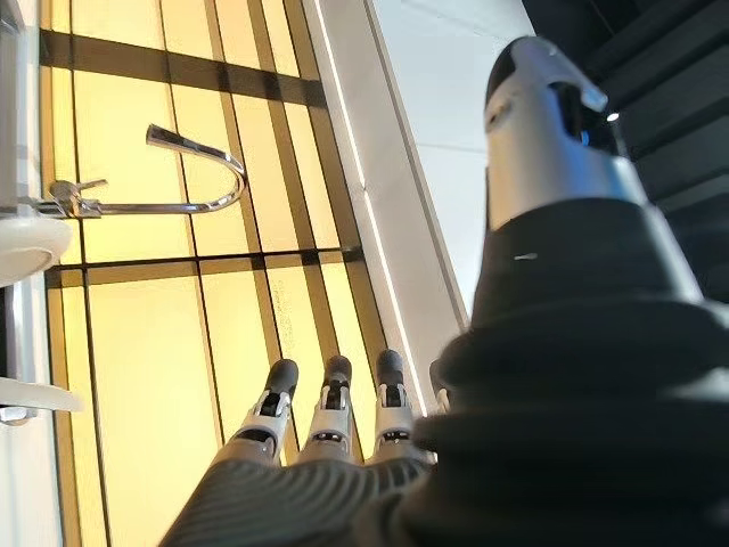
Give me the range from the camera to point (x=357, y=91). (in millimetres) 947 mm
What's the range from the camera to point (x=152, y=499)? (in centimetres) 69.2 cm
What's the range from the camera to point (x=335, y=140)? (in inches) 42.0 in
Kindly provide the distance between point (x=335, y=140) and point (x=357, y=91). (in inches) 6.3 in
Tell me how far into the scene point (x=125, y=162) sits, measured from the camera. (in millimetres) 867 mm
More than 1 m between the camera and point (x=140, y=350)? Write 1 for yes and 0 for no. 0
